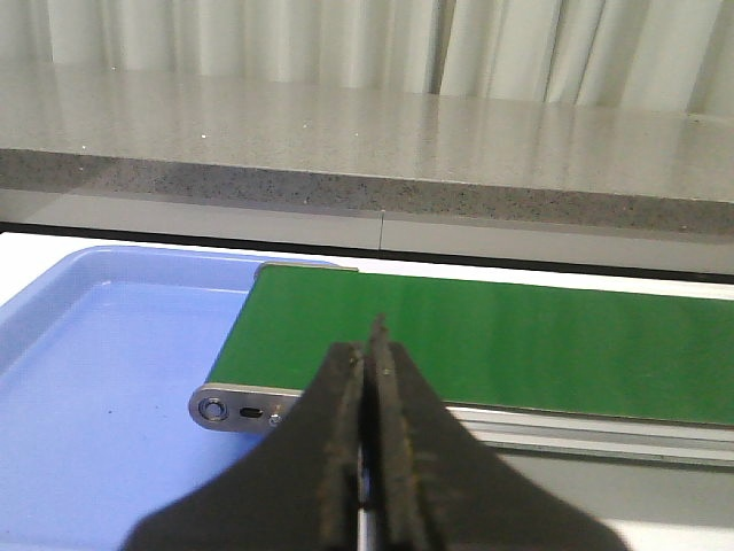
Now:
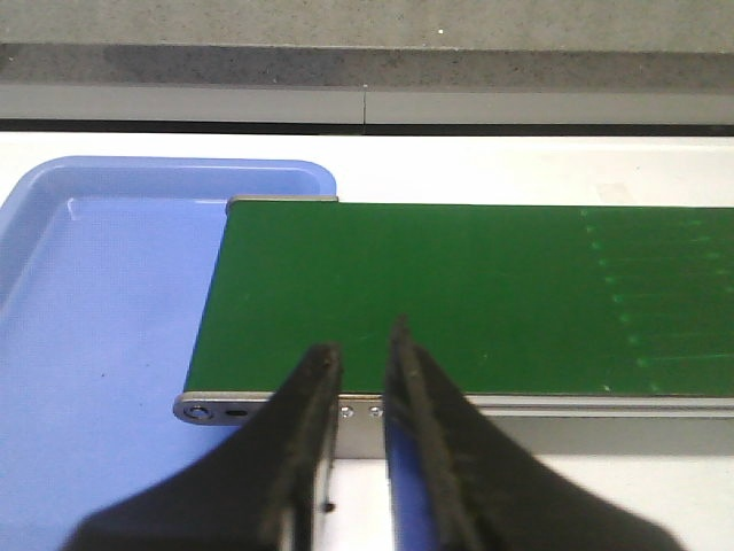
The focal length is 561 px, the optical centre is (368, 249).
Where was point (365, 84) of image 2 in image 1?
[383, 209]
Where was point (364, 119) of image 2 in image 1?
[379, 245]
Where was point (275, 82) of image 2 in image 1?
[305, 203]
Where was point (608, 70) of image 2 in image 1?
[595, 210]
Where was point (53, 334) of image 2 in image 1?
[67, 376]
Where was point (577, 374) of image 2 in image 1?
[593, 399]
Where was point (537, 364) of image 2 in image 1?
[553, 389]
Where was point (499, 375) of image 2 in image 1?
[516, 395]
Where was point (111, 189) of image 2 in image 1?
[145, 274]
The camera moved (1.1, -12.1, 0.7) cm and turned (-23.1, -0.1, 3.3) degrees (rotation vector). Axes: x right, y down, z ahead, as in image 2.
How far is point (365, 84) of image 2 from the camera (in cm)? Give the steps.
In image 1: (383, 209)
Lens distortion: small
Without the rotation = (383, 209) rotated by (23.1, 0.1, -3.3) degrees = (376, -40)
Disparity in y = -40 - 84 = -124 px
Pixels from centre = -40 - 249 = -289 px
Depth = (focal length × move down - pixels from centre × move ahead) / disparity = (561 × (-12.1) - (-289) × 0.7) / (-124) = (-6788.1 - (-202.3)) / (-124) = -6585.8 / (-124) = 53.1 cm
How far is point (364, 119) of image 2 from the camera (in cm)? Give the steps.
In image 1: (379, 245)
Lens distortion: small
Without the rotation = (379, 245) rotated by (23.1, 0.1, -3.3) degrees = (374, 4)
Disparity in y = 4 - 119 = -115 px
Pixels from centre = 4 - 249 = -245 px
Depth = (focal length × move down - pixels from centre × move ahead) / disparity = (561 × (-12.1) - (-245) × 0.7) / (-115) = (-6788.1 - (-171.5)) / (-115) = -6616.6 / (-115) = 57.5 cm
